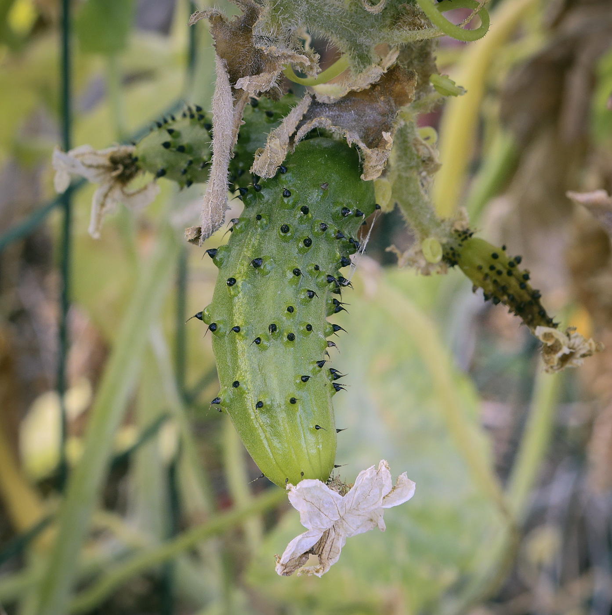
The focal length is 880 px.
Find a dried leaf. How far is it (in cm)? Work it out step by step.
Pixel: (220, 155)
Endpoints: (201, 244), (224, 61)
Apparent span = √((224 − 201)² + (244 − 61)²) = 184 px
Physical span ≈ 3.8 cm
Depth = focal length × physical span ÷ apparent span = 880 × 3.8 ÷ 184 = 18.2 cm
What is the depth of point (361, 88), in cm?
18.4
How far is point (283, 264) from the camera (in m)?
0.19
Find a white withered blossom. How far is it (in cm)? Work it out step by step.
Pixel: (339, 516)
Endpoints: (276, 562), (405, 473)
Apparent span = √((405 − 276)² + (562 − 473)²) = 157 px
Physical span ≈ 3.1 cm
Depth = focal length × physical span ÷ apparent span = 880 × 3.1 ÷ 157 = 17.4 cm
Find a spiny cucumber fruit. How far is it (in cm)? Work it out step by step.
Pixel: (287, 307)
Endpoints: (267, 475), (309, 140)
Apparent span = √((309 − 267)² + (475 − 140)²) = 338 px
Physical span ≈ 7.1 cm
Depth = focal length × physical span ÷ apparent span = 880 × 7.1 ÷ 338 = 18.5 cm
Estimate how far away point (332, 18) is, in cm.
18.4
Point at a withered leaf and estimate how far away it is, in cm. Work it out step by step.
Pixel: (365, 117)
Endpoints: (295, 142), (416, 85)
Apparent span = √((416 − 295)² + (142 − 85)²) = 134 px
Physical span ≈ 2.8 cm
Depth = focal length × physical span ÷ apparent span = 880 × 2.8 ÷ 134 = 18.4 cm
